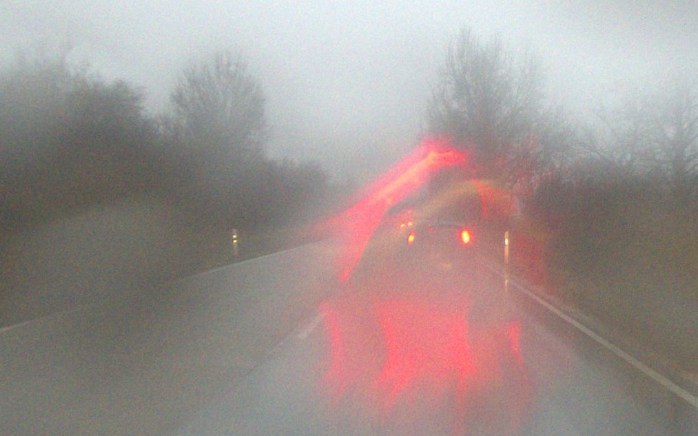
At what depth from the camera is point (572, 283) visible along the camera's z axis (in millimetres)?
24164

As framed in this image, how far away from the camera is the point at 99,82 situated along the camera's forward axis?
37308 millimetres

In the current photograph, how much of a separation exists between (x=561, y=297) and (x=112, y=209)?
18605 mm

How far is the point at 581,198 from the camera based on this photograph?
3647 centimetres

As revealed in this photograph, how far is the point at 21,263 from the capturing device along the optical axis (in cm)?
2548

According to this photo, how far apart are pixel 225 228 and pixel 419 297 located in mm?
16763

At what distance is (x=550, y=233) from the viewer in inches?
1839

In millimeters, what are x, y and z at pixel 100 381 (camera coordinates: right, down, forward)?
(-2236, 1407, 10272)

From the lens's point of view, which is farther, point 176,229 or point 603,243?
point 176,229

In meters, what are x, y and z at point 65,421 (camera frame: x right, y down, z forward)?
(-2.07, 1.42, 8.37)

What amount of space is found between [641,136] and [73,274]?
1559 centimetres

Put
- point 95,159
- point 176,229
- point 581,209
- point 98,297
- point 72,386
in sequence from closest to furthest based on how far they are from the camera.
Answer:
1. point 72,386
2. point 98,297
3. point 95,159
4. point 581,209
5. point 176,229

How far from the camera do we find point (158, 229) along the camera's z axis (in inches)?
1637

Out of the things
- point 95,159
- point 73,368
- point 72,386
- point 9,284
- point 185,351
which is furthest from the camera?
point 95,159

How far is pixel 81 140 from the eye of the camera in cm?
3352

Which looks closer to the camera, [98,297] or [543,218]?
[98,297]

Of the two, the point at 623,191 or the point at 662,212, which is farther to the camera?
the point at 623,191

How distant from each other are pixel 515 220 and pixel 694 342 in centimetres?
2453

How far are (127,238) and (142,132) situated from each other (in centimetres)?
671

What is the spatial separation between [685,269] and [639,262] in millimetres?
3366

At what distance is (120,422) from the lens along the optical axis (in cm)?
813

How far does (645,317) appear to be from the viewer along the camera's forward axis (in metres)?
15.8

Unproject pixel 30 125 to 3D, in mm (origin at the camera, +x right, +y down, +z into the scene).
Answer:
(-8652, -2408, 31136)
